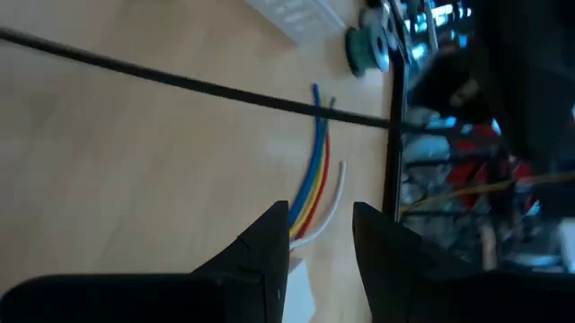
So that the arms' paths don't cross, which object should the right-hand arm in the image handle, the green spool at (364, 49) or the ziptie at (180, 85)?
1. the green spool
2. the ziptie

1. the green spool

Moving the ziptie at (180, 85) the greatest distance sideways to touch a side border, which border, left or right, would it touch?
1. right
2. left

1. right

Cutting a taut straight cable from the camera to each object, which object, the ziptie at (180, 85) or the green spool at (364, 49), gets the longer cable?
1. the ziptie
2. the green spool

2. the green spool

